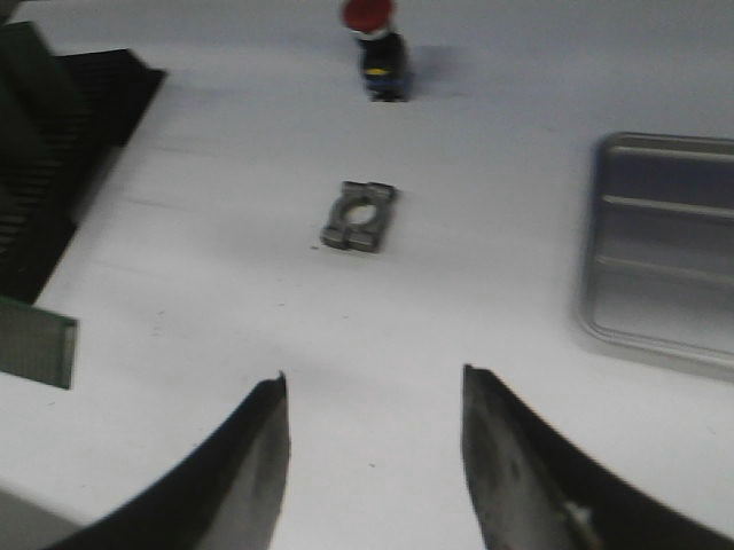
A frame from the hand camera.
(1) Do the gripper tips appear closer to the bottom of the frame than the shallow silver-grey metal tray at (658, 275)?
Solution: yes
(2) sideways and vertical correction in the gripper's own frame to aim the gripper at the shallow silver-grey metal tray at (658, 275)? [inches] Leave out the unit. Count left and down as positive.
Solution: [-6.6, 2.1]
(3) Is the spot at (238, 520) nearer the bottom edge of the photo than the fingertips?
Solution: yes
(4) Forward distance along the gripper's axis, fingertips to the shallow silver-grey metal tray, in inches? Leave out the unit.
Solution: 8.4
